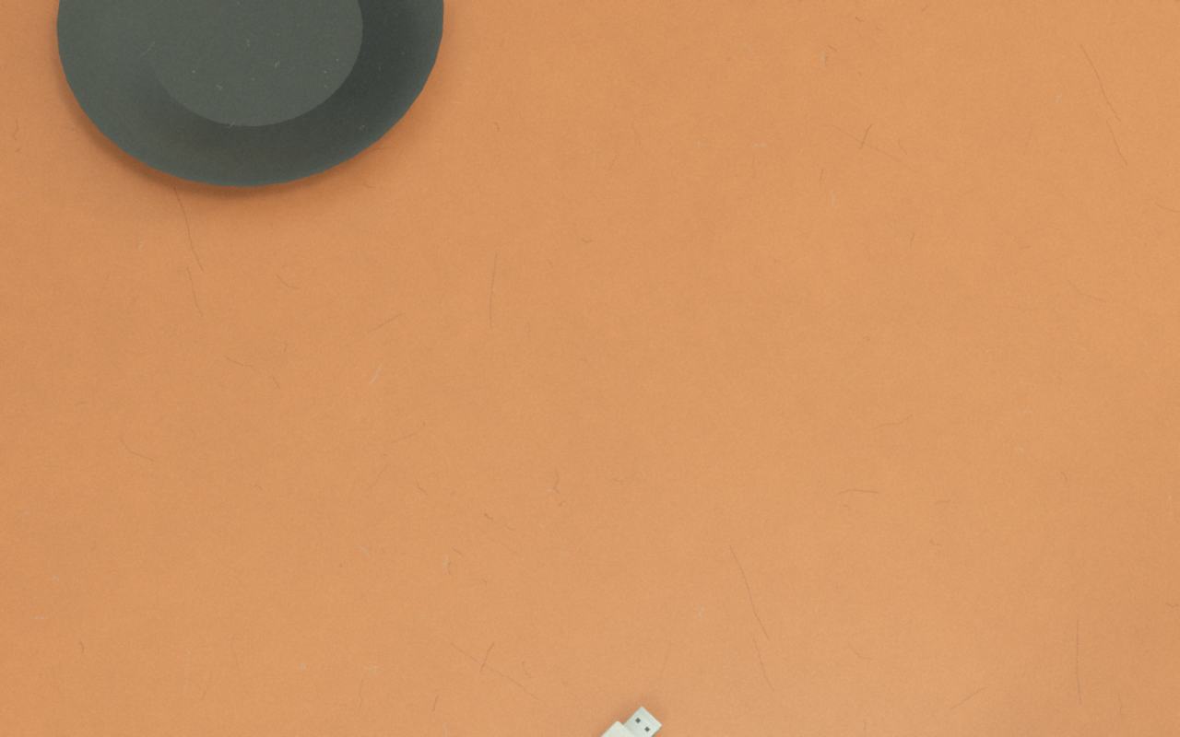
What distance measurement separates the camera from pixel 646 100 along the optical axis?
112.3 centimetres

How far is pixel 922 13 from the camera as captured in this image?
114.4 cm

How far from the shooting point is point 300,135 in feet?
3.616

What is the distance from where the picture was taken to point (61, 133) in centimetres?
111.2

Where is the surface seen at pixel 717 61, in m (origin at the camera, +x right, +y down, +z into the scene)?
(0.060, -0.145, 1.132)

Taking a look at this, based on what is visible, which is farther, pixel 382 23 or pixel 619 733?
pixel 382 23

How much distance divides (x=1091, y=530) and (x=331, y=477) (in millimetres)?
331

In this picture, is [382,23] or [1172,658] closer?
[1172,658]

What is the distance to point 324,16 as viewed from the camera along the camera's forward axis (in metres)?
1.134

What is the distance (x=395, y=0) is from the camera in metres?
1.129

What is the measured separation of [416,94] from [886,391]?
0.253 meters

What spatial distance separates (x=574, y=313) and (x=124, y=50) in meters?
0.247

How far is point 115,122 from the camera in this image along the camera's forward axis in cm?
109.6

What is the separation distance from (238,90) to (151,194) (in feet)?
0.211

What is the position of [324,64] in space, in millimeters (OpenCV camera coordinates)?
(-124, -142, 1124)

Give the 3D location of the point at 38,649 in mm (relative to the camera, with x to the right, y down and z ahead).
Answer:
(-233, 119, 1016)

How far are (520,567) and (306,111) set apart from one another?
0.242 metres

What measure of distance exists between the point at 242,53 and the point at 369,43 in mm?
59

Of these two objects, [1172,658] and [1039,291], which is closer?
[1172,658]

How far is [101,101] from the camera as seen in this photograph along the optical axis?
110.1cm

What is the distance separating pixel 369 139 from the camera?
3.584ft
